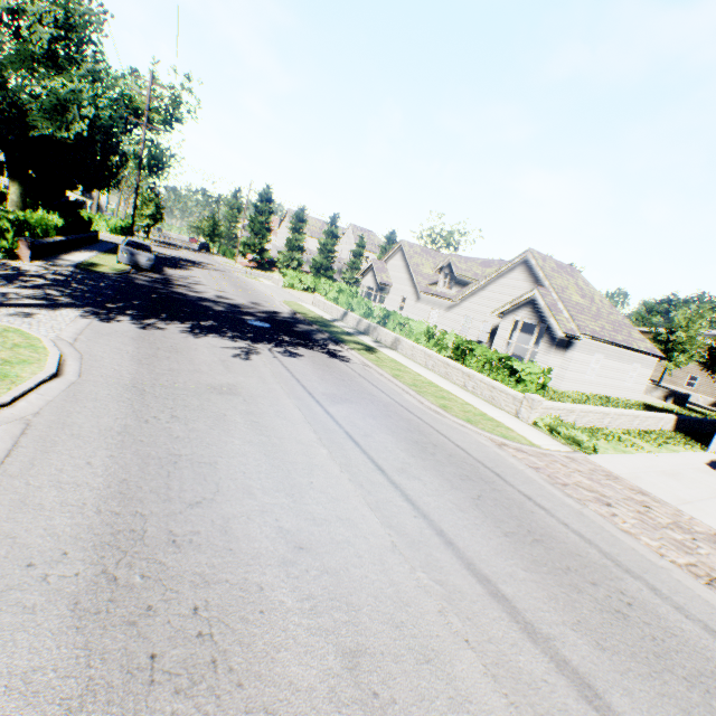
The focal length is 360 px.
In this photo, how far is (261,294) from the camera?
2648 centimetres

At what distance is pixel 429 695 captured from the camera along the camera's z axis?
2973 millimetres

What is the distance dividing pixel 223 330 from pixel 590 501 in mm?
11872

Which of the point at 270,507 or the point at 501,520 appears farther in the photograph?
the point at 501,520

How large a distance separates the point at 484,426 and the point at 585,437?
10.2ft

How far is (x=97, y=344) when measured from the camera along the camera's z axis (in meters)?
8.48

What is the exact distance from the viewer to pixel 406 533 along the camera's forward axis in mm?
4883

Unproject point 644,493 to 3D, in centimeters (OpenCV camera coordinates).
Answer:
(691, 327, 862)

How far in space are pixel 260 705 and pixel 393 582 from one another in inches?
70.6

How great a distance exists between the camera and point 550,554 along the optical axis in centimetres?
528

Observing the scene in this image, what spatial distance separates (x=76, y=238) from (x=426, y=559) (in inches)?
1140

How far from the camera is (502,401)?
12586 mm

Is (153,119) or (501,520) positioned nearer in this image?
(501,520)

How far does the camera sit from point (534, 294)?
21.9m

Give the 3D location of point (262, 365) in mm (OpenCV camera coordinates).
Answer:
(-2753, 209, 10305)

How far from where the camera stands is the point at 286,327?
1703 centimetres

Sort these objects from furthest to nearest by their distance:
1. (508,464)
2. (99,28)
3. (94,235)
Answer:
(94,235)
(99,28)
(508,464)

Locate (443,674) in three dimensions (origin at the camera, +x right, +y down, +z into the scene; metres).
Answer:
(0.76, 2.80, 3.18)

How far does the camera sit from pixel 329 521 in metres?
4.68

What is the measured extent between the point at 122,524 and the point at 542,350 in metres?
21.9

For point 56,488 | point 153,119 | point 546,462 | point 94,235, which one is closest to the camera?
point 56,488

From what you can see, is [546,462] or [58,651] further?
[546,462]

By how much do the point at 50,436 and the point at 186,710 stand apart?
4.02 meters
